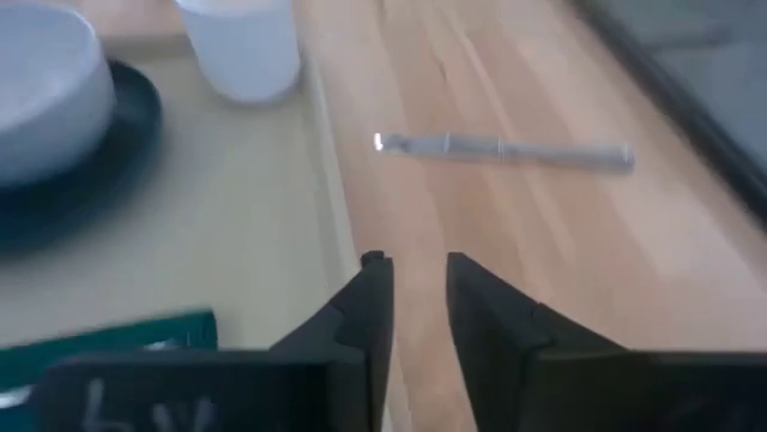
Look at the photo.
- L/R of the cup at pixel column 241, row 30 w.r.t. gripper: left
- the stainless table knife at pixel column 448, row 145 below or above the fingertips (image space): above
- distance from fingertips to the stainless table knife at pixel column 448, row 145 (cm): 23.7
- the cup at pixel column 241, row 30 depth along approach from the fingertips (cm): 20.8
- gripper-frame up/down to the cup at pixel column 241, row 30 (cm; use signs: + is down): -8.3
